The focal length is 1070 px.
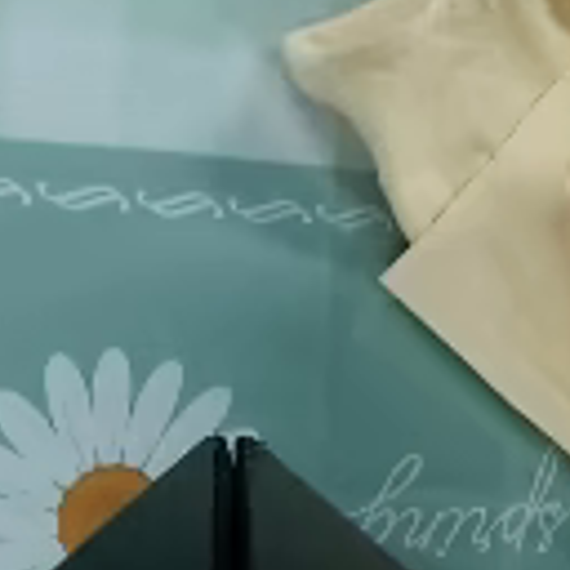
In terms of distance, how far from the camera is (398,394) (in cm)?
40.7

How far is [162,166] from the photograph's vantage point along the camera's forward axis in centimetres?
37.6

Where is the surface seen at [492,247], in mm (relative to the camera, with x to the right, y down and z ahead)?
(80, -15, 419)

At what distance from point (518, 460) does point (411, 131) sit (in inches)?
5.38

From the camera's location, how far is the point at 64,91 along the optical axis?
1.192 ft

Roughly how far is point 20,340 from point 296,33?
151 mm

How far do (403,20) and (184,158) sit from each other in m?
0.104

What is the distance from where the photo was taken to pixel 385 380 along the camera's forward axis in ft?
1.329

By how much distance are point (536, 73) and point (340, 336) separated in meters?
0.138

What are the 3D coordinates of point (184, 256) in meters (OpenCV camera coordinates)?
(-0.035, -0.010, 0.377)

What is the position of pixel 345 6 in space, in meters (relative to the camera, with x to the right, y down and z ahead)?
(0.023, -0.105, 0.407)

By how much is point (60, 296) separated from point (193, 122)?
7.9 centimetres

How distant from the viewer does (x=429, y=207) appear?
41.3 centimetres

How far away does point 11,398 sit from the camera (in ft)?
1.148

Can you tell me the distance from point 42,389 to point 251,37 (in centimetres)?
14.7

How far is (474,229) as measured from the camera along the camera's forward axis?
41.7 cm

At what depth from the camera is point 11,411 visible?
35.0cm

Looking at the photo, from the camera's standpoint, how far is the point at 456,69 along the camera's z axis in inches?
16.66
